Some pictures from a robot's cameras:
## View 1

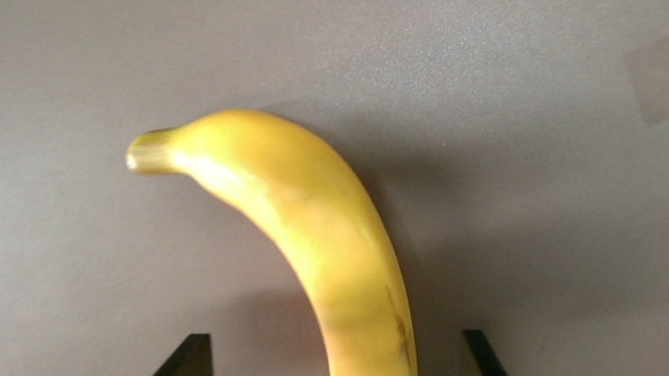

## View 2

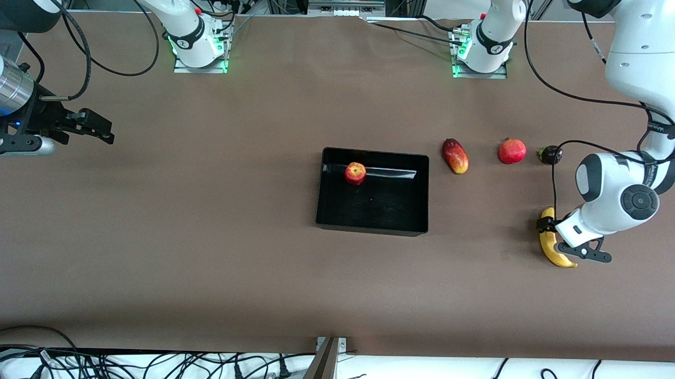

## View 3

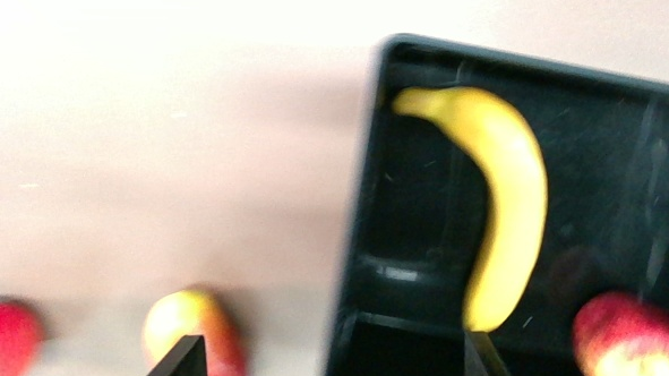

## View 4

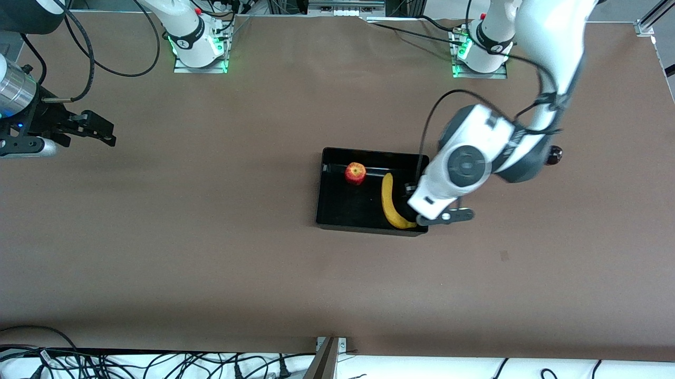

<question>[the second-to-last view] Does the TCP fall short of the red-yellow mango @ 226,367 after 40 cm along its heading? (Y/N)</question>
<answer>N</answer>
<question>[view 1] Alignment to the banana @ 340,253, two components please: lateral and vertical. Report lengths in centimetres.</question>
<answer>right: 0.1 cm and up: 3.6 cm</answer>
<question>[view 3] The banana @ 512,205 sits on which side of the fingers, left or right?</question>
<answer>right</answer>
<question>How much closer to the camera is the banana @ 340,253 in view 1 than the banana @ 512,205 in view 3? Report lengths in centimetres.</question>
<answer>11.9 cm</answer>
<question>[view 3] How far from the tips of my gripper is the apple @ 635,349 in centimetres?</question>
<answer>24.4 cm</answer>
